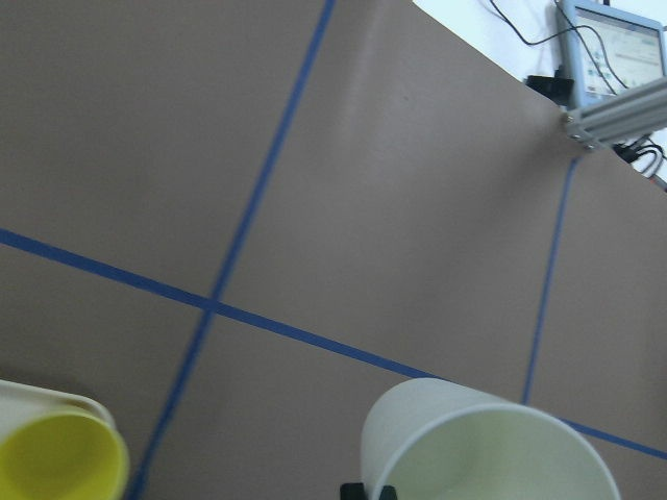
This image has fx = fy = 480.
- What depth would a depth sensor at the camera report for the surface at (59, 210)? I need it in centimeters.
- approx. 36.6 cm
- closer one? the surface at (386, 382) / the surface at (421, 416)
- the surface at (421, 416)
- what is distance of the surface at (527, 272) to the camera
I need it in centimeters.
- approx. 60.4 cm
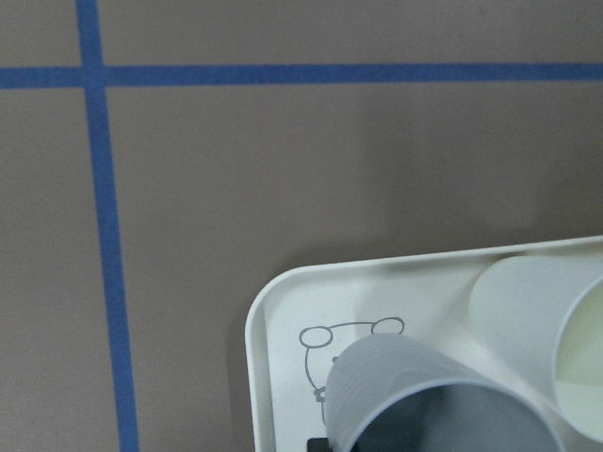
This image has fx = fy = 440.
- What depth would a depth sensor at the camera report for the surface at (189, 124)? I need it in centimeters.
- approx. 22.2 cm
- closer one? the surface at (537, 148) / the surface at (32, 122)
- the surface at (32, 122)
- what is distance of the surface at (23, 403) to the camera
I need it in centimeters.
- approx. 22.1 cm
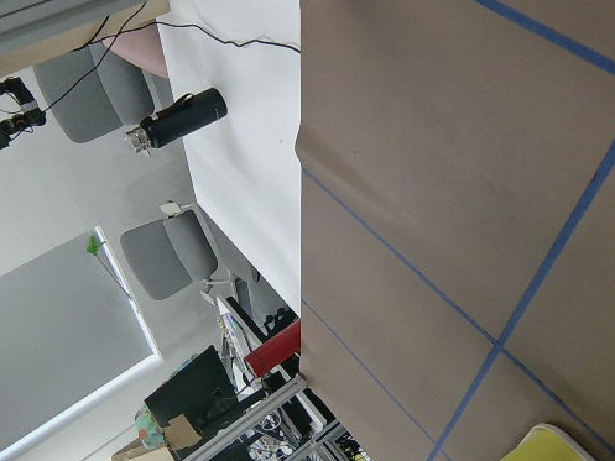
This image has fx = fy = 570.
- What depth would a depth sensor at the camera report for the surface at (165, 68)? I need it in centimeters.
- approx. 153.4 cm
- closer one? the surface at (274, 211) / the surface at (159, 282)
- the surface at (274, 211)
- what is distance of the surface at (374, 363) to the camera
I need it in centimeters.
- approx. 108.5 cm
